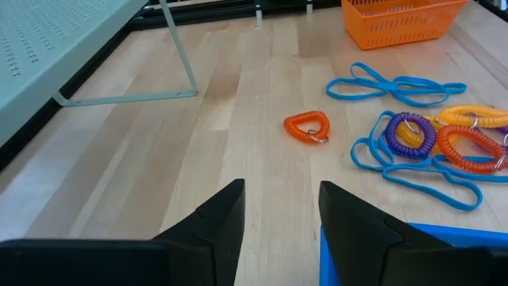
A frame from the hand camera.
If the gripper slid straight sideways into the orange coil near column 480, row 168, which side of the orange coil near column 480, row 168, as the camera sees it, would take the hit, right or left?
A. left B. right
A
Cropping away the half of the image with the orange coil near column 480, row 168, which half would be kept, left or right?
A. left B. right
A
